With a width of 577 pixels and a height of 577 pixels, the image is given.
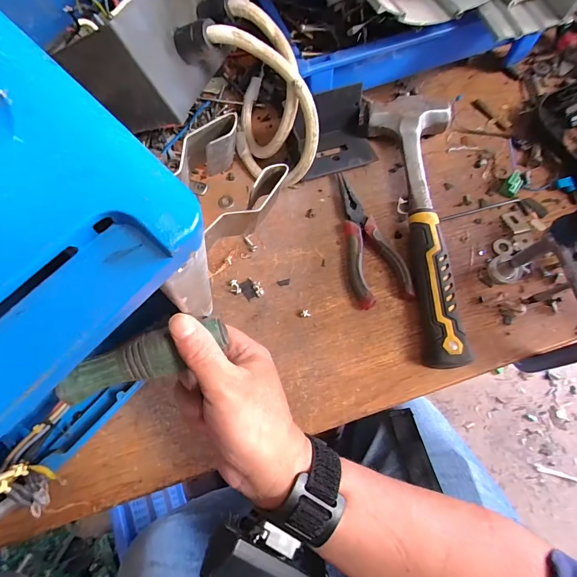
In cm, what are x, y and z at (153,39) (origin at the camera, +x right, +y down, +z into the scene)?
(-11.0, -20.2, 29.3)

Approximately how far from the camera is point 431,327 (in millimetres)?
329

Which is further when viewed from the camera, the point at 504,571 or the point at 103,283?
the point at 504,571

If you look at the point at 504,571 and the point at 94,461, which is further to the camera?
the point at 94,461

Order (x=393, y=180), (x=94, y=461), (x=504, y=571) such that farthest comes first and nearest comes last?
(x=393, y=180) → (x=94, y=461) → (x=504, y=571)

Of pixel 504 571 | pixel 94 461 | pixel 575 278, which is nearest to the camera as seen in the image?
pixel 504 571

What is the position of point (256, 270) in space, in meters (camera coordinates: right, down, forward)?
(-0.033, -0.019, 0.373)

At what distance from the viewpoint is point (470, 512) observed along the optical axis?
0.777 ft

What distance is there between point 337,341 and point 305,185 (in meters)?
0.180

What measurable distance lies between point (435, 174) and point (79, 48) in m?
0.360

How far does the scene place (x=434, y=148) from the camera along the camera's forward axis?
0.420m

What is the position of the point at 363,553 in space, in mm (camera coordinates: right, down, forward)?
(45, 159, 217)

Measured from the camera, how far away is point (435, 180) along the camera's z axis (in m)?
0.408

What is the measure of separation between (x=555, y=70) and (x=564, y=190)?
17.5cm

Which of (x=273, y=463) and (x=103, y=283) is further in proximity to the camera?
(x=273, y=463)

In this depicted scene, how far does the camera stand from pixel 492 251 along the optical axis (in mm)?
373

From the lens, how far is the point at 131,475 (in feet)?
1.015

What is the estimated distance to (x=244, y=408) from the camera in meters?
0.219

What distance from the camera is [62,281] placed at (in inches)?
4.12

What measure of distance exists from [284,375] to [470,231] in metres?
0.243

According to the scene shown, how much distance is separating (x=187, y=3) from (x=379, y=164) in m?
0.242

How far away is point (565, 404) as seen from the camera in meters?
0.888

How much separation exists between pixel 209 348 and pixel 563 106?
0.476 m
